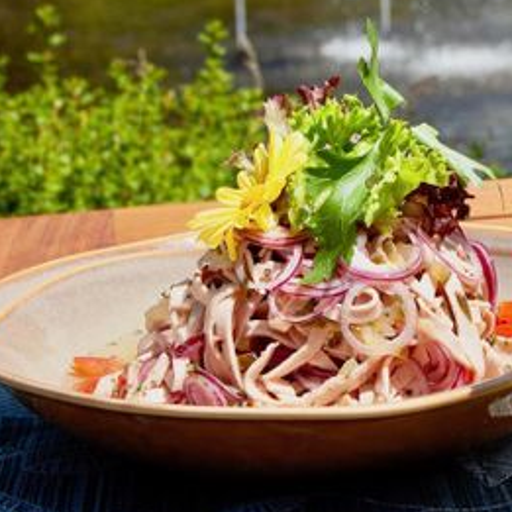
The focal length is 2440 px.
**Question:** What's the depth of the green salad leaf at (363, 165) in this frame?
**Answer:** 33.1 inches

